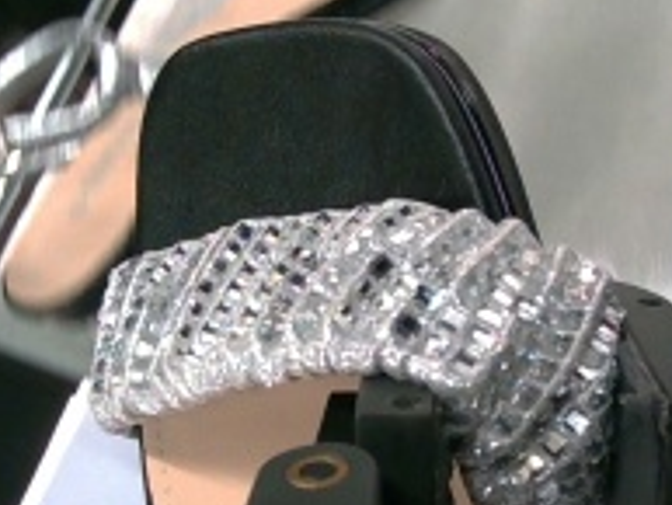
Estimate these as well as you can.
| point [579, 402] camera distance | 7.7 centimeters |
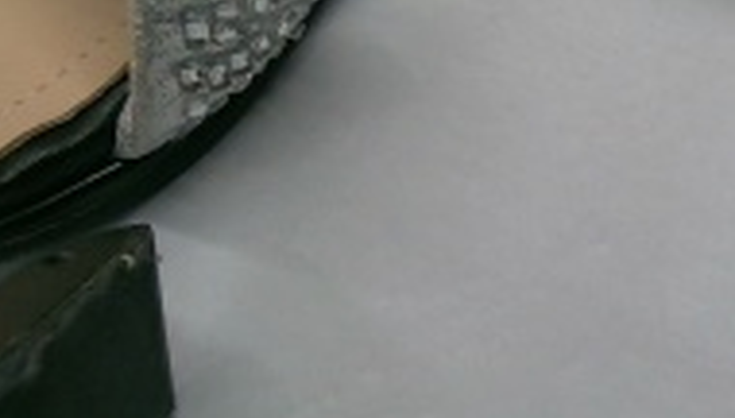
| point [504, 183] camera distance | 11.2 centimeters |
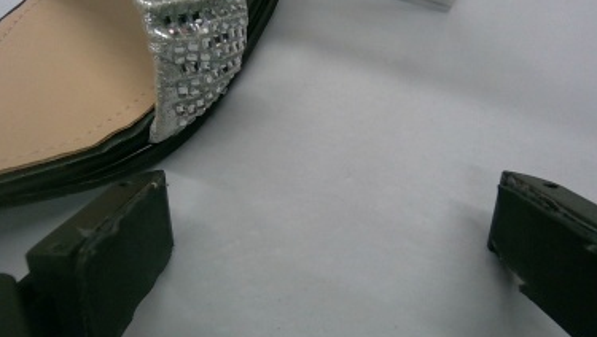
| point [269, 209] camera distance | 10.5 centimeters |
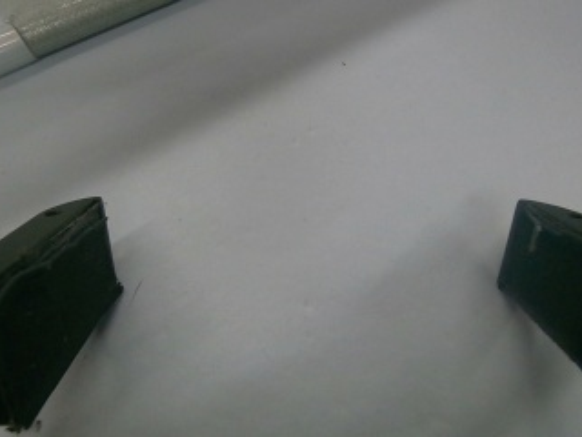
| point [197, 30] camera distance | 12.7 centimeters |
